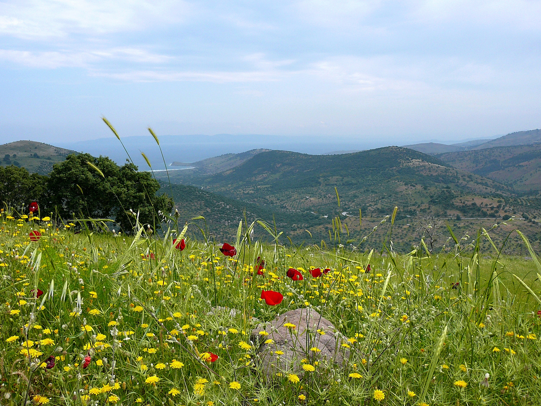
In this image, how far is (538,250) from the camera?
58.4m

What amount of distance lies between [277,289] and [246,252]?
20.7ft

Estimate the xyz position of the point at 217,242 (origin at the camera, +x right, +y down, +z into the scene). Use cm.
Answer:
(-82, 63, 518)

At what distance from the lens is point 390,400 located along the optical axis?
227cm

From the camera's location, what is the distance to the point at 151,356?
2.59 metres

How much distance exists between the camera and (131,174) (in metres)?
31.2

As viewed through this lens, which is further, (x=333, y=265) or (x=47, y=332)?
(x=333, y=265)

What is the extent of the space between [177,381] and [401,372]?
1585 mm

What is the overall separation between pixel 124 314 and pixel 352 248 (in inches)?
134

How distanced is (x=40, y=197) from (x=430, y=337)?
3430cm

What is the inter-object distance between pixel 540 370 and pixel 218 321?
2536 mm

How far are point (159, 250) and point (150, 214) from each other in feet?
94.8

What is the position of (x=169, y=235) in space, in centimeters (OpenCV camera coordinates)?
(-138, 45, 454)

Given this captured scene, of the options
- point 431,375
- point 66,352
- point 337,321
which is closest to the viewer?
point 431,375

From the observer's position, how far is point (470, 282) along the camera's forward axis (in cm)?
304

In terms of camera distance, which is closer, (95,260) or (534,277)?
(95,260)

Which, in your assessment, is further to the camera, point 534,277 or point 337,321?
point 534,277

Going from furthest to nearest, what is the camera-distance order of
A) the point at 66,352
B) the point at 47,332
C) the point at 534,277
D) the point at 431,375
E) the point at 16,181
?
the point at 16,181 > the point at 534,277 > the point at 47,332 > the point at 66,352 > the point at 431,375

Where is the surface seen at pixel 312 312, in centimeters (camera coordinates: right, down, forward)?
(42, 109, 327)

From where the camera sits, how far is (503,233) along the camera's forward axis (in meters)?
77.2

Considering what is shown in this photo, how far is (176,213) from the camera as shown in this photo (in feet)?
11.9

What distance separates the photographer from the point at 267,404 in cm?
213

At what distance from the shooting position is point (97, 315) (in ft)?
10.1
